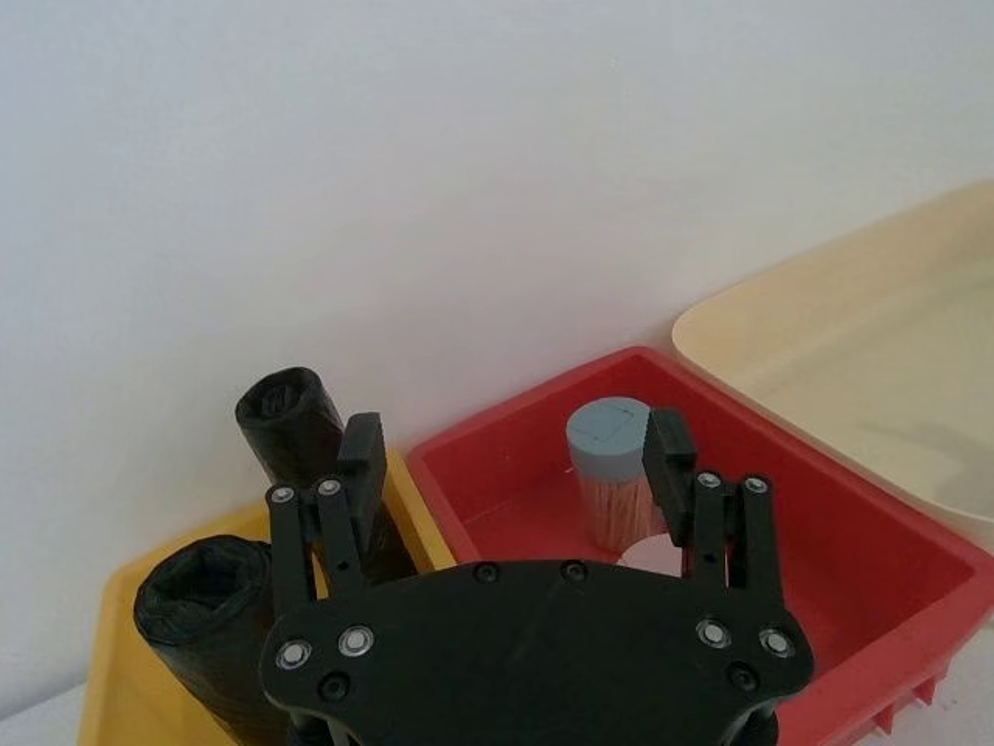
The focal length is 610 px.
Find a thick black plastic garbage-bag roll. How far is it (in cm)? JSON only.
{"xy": [205, 599], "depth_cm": 20.2}
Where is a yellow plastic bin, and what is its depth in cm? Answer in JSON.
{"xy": [135, 703], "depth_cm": 30.8}
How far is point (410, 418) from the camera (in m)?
0.405
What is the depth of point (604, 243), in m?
0.398
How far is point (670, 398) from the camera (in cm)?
40.6
